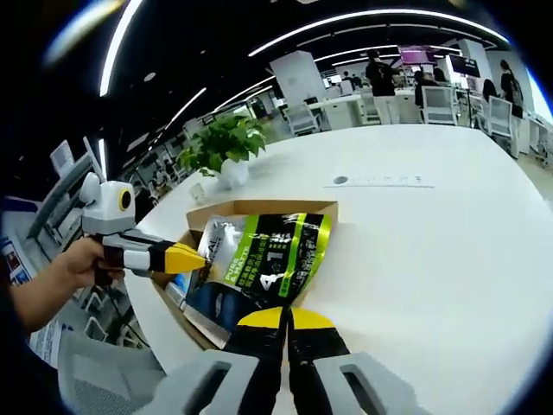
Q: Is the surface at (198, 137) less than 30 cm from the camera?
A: No.
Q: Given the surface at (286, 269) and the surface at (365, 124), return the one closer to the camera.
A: The surface at (286, 269).
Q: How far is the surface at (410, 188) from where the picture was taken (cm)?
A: Approx. 34.1 cm.
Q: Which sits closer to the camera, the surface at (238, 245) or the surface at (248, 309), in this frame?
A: The surface at (248, 309).
